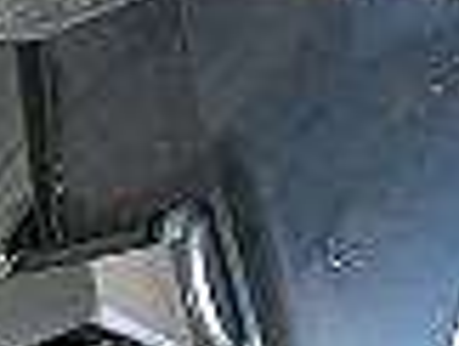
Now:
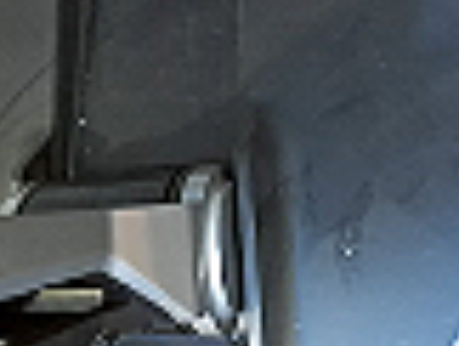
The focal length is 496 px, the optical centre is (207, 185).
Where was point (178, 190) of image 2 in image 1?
[157, 234]
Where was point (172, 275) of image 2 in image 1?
[163, 315]
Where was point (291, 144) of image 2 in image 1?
[261, 170]
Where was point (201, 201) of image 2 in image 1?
[180, 240]
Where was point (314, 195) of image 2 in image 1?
[292, 214]
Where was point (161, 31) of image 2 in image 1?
[122, 87]
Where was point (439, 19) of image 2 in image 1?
[374, 29]
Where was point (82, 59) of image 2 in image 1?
[51, 127]
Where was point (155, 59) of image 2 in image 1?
[121, 114]
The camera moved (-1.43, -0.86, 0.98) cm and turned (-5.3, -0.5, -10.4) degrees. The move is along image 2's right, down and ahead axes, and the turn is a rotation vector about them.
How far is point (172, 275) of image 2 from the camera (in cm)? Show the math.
Same point in image 1: (163, 315)
Lens distortion: small
Corrected for the turn = (163, 315) rotated by (5.3, 0.5, 10.4) degrees = (150, 258)
Shift in x = 150 - 172 = -22 px
Pixels from centre = 150 - 207 = -57 px
Depth = (focal length * move right - pixels from centre * move ahead) / shift = (496 * (-1.43) - (-57) * 0.98) / (-22) = (-709.28 - (-55.86)) / (-22) = -653.42 / (-22) = 29.7 cm
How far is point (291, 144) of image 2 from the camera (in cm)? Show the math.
Same point in image 1: (261, 170)
Lens distortion: small
Corrected for the turn = (261, 170) rotated by (5.3, 0.5, 10.4) degrees = (272, 135)
Shift in x = 272 - 291 = -19 px
Pixels from centre = 272 - 207 = 65 px
Depth = (focal length * move right - pixels from centre * move ahead) / shift = (496 * (-1.43) - 65 * 0.98) / (-19) = (-709.28 - 63.7) / (-19) = -772.98 / (-19) = 40.7 cm
